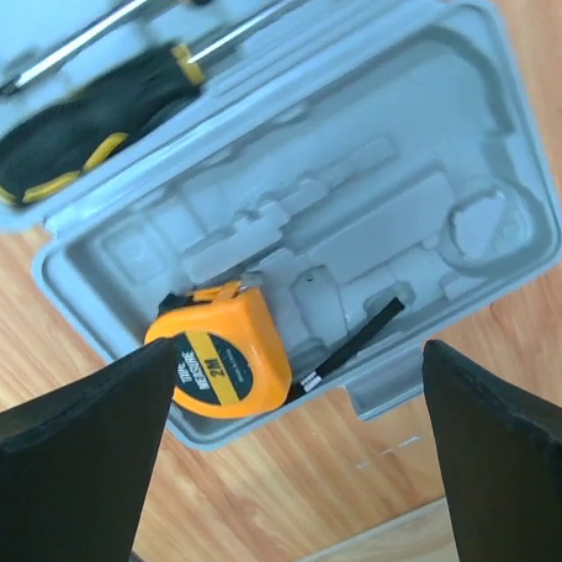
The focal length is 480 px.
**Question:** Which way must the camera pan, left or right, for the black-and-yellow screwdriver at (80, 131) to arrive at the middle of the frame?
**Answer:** Left

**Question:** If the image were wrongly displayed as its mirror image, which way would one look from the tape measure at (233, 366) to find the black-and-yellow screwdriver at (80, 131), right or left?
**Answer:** Right

